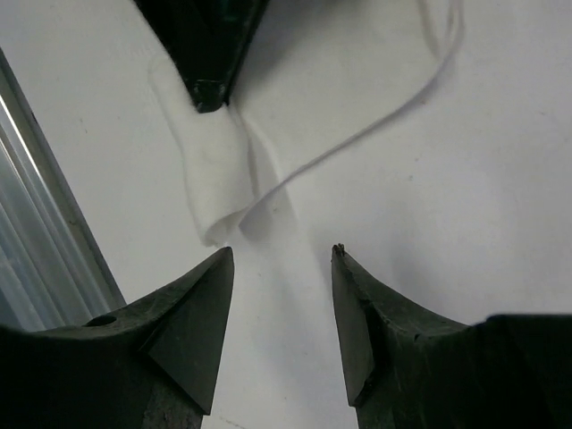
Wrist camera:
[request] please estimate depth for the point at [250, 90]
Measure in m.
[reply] Approx. 0.200 metres
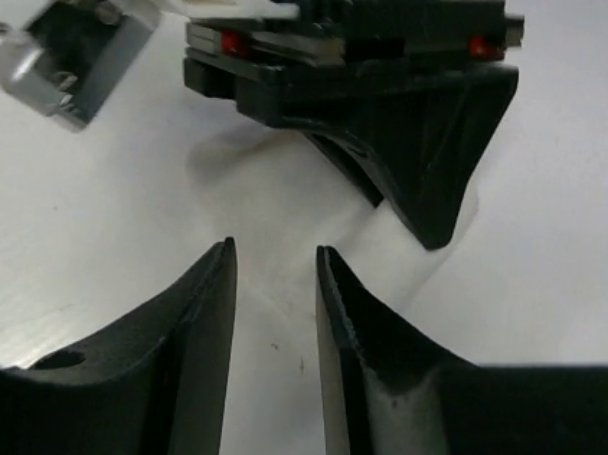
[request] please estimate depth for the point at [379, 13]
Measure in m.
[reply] Approx. 0.148 metres
